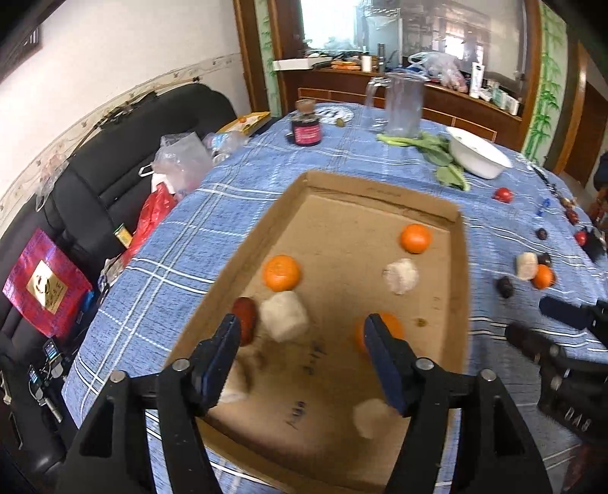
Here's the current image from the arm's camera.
Q: What distance separates the surface at (396, 402) from the camera? Reply in plain English.
A: Along the camera's viewing axis, the surface at (396, 402) is 2.5in out.
Q: distance from camera to the surface at (209, 76)? Reply in plain English.
A: The surface at (209, 76) lies at roughly 41.8in from the camera.
Q: Would you say the surface at (172, 86) or the surface at (117, 146) is farther from the camera? Reply in plain English.
A: As for the surface at (172, 86) and the surface at (117, 146), the farther away is the surface at (172, 86).
Q: How far apart, point to point, are the surface at (317, 352) and the surface at (172, 86)? Reply in plain English.
A: Between the surface at (317, 352) and the surface at (172, 86), the distance is 56.6in.
Q: What's the as-the-crow-flies distance from the surface at (117, 146) to the surface at (394, 418)? Reply in plain English.
A: The surface at (117, 146) and the surface at (394, 418) are 46.2in apart.
Q: What's the z-distance of the surface at (394, 418) from the camera? Reply in plain English.
A: Looking through the camera, the surface at (394, 418) is about 5.4in away.
